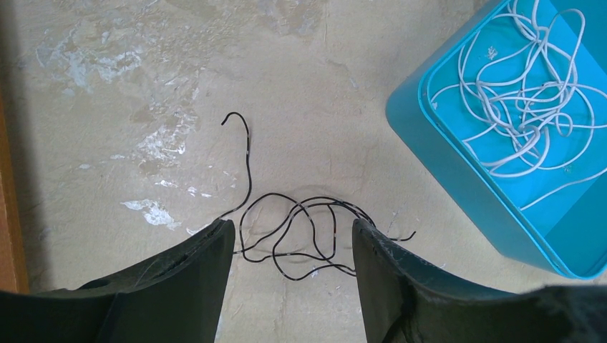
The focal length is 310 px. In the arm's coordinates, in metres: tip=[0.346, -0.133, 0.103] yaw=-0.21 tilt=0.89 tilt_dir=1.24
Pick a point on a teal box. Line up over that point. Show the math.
Teal box: at (458, 186)
Going straight down, the gripper lands at: (280, 212)
Offset right in the image ≈ 0.133 m
Offset up in the image ≈ 0.020 m
Image right, in the arm's axes = (cos(yaw), sin(yaw)) = (cos(-0.21), sin(-0.21)) = (0.978, -0.208)
Image up, in the arm's axes = (-sin(yaw), cos(yaw)) = (0.208, 0.978)
Move = offset right × image right + offset up × image up = 0.133 × (0.978, -0.208) + 0.020 × (0.208, 0.978) = (0.134, -0.008) m
New position = tip + move = (0.346, -0.133) + (0.134, -0.008) = (0.480, -0.141) m
Distance to move = √(0.134² + (-0.008)²) = 0.134 m
Lined up before moving (within 0.02 m)? 0.134 ≥ 0.02, so no
